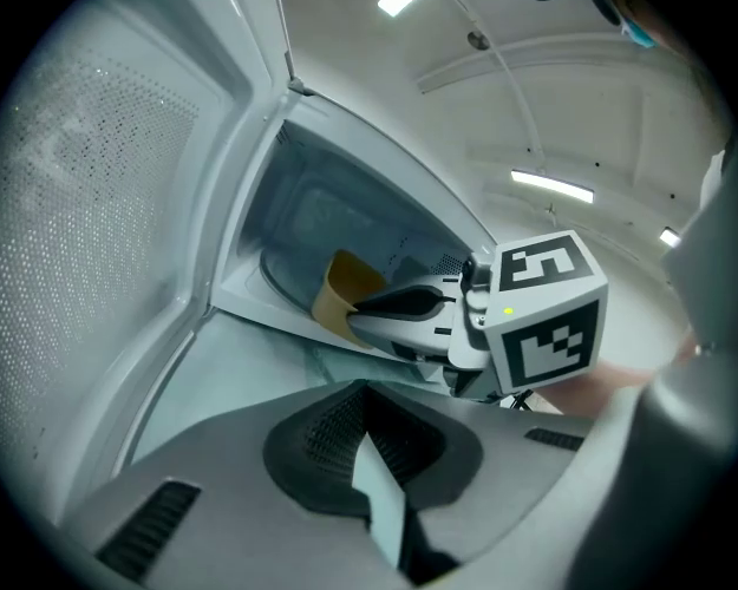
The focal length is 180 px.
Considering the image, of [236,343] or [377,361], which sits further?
[377,361]

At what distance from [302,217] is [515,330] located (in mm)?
430

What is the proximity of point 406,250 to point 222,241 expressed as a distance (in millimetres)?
361

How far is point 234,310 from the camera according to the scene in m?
0.18

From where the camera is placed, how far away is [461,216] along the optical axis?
0.612 feet

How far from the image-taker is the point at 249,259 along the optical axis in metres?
0.24

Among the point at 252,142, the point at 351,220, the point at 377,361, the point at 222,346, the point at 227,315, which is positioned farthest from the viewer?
the point at 351,220

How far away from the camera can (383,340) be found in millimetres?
149

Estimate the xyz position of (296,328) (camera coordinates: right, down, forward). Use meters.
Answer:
(-0.090, 0.042, 0.212)

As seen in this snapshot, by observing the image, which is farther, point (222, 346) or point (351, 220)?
point (351, 220)

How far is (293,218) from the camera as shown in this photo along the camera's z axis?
0.38m

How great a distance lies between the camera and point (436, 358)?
13.2 centimetres

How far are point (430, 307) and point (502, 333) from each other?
87 mm

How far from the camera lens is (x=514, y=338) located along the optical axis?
8.2cm

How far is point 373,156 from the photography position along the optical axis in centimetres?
13.8

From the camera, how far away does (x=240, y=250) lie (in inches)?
7.91

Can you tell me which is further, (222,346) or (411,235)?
(411,235)

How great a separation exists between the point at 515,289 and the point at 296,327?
0.718ft

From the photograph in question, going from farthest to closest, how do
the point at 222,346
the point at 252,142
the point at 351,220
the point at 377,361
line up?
1. the point at 351,220
2. the point at 377,361
3. the point at 222,346
4. the point at 252,142

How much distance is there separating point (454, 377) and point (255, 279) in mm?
260

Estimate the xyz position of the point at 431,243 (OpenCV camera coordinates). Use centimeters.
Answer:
(12.5, -10.3, 33.9)

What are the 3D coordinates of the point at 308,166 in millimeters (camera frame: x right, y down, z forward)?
(-121, -260, 304)

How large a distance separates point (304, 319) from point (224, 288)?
0.325 ft
